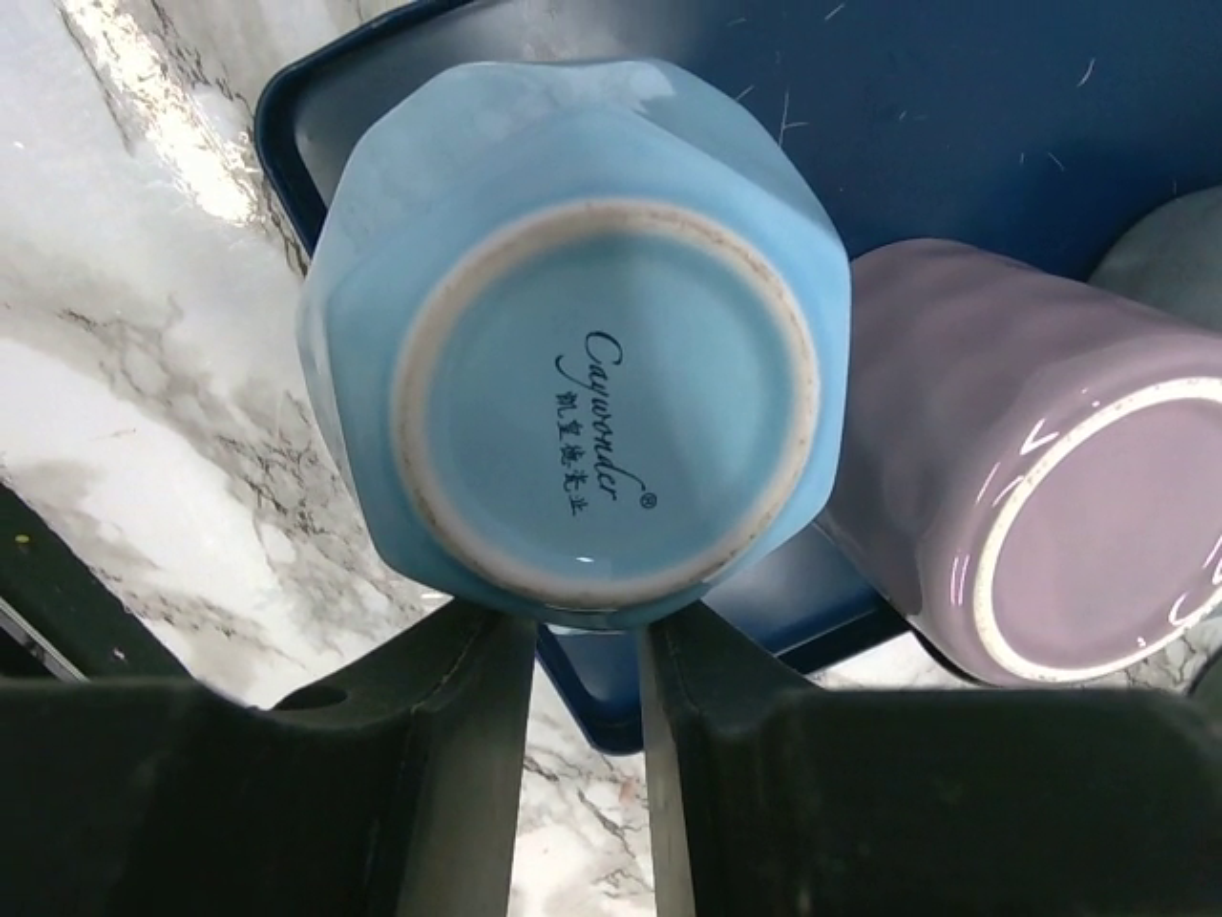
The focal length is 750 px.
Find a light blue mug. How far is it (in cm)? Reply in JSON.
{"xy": [575, 314], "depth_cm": 7.6}
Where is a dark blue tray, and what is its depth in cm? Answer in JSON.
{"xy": [1016, 128], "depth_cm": 19.4}
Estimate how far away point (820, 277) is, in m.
0.082
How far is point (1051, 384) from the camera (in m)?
0.134
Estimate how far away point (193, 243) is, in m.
0.166
